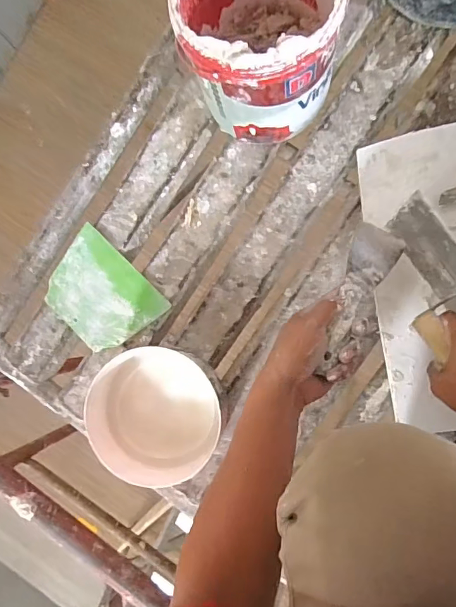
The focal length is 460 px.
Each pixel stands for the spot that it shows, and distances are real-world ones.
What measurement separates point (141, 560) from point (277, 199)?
0.58m

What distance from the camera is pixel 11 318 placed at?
0.68m

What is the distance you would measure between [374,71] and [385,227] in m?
0.21

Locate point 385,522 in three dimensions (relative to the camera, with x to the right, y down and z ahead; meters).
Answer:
(0.084, 0.116, 0.236)

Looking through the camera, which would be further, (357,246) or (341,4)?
(357,246)

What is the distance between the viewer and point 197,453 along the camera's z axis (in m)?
0.62

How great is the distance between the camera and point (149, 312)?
0.64m

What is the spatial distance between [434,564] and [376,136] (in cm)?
54.7

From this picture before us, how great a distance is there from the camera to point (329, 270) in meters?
0.62

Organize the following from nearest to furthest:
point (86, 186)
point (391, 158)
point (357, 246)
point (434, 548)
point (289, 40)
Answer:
point (434, 548), point (289, 40), point (357, 246), point (391, 158), point (86, 186)

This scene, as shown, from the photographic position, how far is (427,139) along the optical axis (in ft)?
1.89

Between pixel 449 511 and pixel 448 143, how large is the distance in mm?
484

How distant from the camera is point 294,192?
0.63 metres

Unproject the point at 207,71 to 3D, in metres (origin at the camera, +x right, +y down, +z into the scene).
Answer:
(-0.021, -0.233, 0.474)

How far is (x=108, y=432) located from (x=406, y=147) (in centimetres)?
53.0

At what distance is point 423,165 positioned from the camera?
58.0 centimetres

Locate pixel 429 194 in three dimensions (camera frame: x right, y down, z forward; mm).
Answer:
(251, -135, 579)

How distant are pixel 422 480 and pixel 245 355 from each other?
405 millimetres

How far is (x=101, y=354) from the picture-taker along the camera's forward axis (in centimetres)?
64.6

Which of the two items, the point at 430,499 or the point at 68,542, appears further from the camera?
the point at 68,542

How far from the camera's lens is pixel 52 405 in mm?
649

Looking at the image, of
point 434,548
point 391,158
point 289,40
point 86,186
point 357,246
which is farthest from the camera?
point 86,186

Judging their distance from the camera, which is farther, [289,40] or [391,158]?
[391,158]
